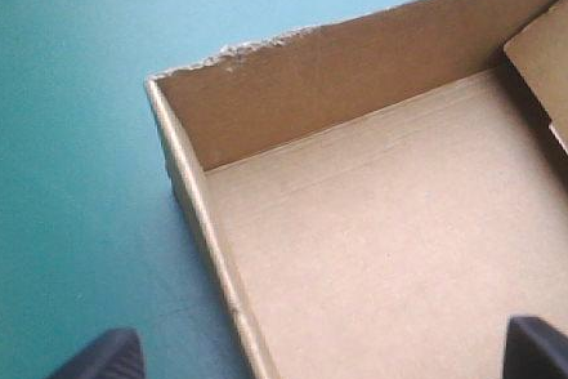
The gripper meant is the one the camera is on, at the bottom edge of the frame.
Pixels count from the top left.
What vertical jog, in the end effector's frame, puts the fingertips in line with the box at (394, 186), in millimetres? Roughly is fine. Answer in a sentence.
Move 58mm down.
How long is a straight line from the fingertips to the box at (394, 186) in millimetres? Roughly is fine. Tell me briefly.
My estimate: 278mm.
